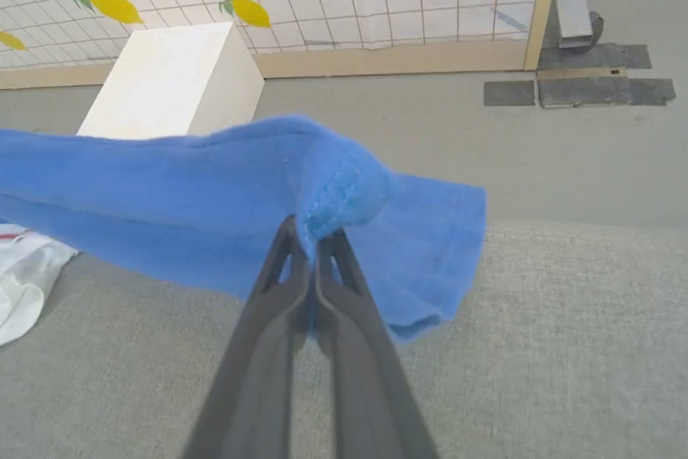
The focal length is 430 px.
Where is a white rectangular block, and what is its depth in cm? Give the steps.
Position in the image: (172, 79)
Endpoints: (99, 91), (258, 71)
Apparent size = √((258 - 99)² + (91 - 71)²) = 160 px
Actual size ≈ 28.3 cm
Distance = focal length × actual size / apparent size = 430 × 28.3 / 160 = 76.1 cm
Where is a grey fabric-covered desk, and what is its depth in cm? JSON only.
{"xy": [607, 363], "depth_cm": 17.2}
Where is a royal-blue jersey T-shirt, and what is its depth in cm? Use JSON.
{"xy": [130, 190], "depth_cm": 15.8}
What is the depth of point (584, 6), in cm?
60.6
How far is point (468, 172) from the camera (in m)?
0.61
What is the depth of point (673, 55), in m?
0.59
